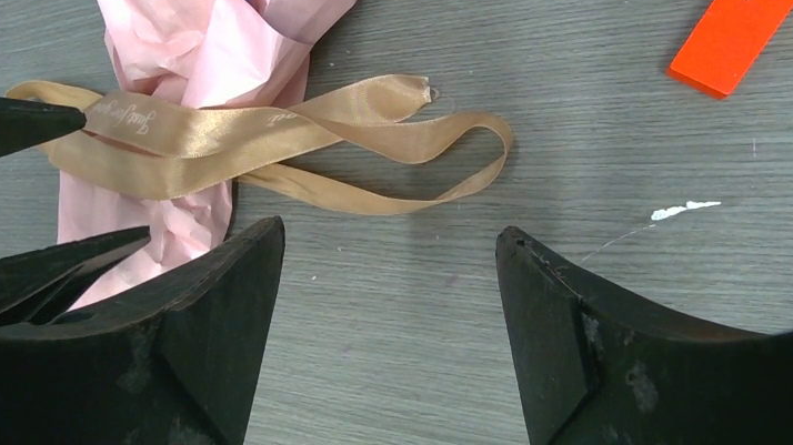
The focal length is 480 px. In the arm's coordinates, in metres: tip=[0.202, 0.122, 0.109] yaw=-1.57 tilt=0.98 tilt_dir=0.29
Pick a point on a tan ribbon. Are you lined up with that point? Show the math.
Tan ribbon: at (157, 150)
Going straight down, the gripper lands at: (468, 221)
Gap right in the picture ~ -0.135 m
Gap up in the picture ~ 0.034 m
Picture right, in the arm's axes = (cos(yaw), sin(yaw)) = (cos(-1.57), sin(-1.57)) = (0.001, -1.000)
Picture up, in the arm's axes = (-sin(yaw), cos(yaw)) = (1.000, 0.001)
Move = gap right * picture right + gap up * picture up = -0.135 * (0.001, -1.000) + 0.034 * (1.000, 0.001) = (0.034, 0.135) m
Goal = tip + move = (0.202, 0.122) + (0.034, 0.135) = (0.236, 0.257) m
Distance to move = sqrt(0.034**2 + 0.135**2) = 0.139 m
Lined up (within 0.02 m)? 0.139 >= 0.02, so no
